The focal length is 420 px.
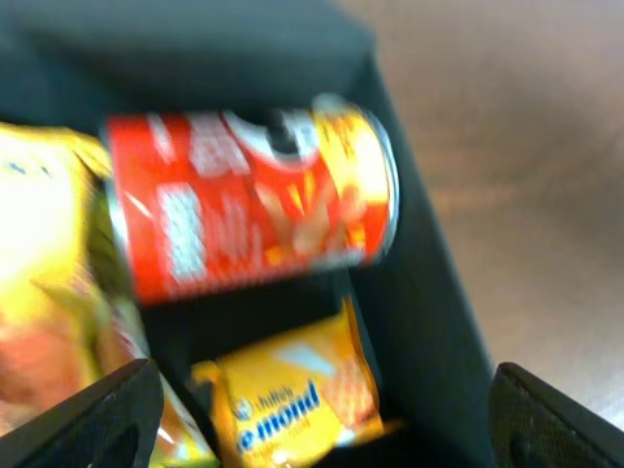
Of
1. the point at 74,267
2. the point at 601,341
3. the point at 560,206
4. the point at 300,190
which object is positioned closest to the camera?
the point at 74,267

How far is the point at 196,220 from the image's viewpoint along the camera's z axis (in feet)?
0.446

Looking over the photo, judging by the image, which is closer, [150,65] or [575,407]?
[575,407]

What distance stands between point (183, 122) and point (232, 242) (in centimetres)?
4.5

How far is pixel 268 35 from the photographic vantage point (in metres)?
0.151

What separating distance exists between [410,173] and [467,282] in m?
0.112

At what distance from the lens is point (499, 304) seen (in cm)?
24.8

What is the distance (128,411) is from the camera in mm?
82

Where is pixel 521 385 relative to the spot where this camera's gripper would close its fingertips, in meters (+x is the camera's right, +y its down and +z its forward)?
(0.039, -0.004, -0.015)

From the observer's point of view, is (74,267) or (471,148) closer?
(74,267)

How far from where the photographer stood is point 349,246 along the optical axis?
16.7 cm

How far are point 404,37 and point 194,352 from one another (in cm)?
25.7

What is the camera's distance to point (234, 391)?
0.517 feet

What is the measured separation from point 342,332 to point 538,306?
0.150 m

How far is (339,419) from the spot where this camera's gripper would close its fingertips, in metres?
0.077

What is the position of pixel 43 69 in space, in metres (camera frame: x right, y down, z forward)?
(-0.084, -0.052, 0.133)

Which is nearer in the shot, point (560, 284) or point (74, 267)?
point (74, 267)

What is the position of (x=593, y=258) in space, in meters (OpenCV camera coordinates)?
(0.198, 0.017, 0.289)

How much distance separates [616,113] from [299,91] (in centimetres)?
33.4

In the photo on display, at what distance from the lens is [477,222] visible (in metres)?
0.264

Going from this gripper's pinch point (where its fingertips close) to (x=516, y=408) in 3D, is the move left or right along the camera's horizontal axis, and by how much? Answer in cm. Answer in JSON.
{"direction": "right", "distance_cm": 3.9}

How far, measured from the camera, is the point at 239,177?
5.56 inches

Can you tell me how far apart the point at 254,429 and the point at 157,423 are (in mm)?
64

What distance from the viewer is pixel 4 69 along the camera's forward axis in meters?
0.129

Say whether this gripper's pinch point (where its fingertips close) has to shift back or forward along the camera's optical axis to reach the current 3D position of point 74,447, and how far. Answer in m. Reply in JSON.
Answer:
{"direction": "back", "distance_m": 0.029}

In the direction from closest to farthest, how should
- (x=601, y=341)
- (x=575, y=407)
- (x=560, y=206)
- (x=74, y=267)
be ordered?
1. (x=575, y=407)
2. (x=74, y=267)
3. (x=601, y=341)
4. (x=560, y=206)

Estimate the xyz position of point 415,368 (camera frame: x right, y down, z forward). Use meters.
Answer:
(0.044, 0.057, 0.177)
